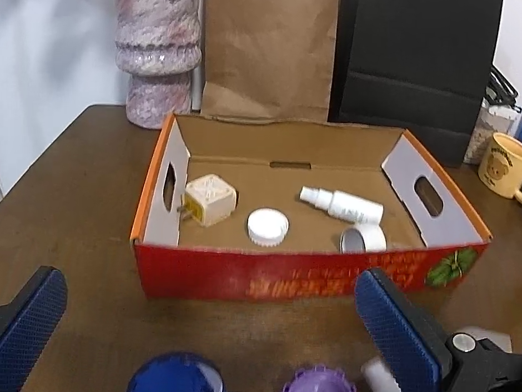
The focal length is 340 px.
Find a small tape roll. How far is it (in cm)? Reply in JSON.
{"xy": [362, 240], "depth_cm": 28.5}
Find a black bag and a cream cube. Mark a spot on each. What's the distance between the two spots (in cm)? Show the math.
Black bag: pixel (415, 50), depth ≈ 40.9 cm
Cream cube: pixel (210, 198), depth ≈ 34.1 cm
Offset in the image plane ≈ 35.8 cm
Depth offset = 40.9 − 34.1 = 6.8 cm
Straight-line distance = √(offset in the image plane² + depth offset²) = √(35.8² + 6.8²) = 36.4 cm
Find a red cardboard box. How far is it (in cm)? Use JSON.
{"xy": [301, 275], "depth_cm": 25.0}
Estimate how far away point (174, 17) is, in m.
0.432
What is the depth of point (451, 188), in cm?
31.3
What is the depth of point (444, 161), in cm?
48.3
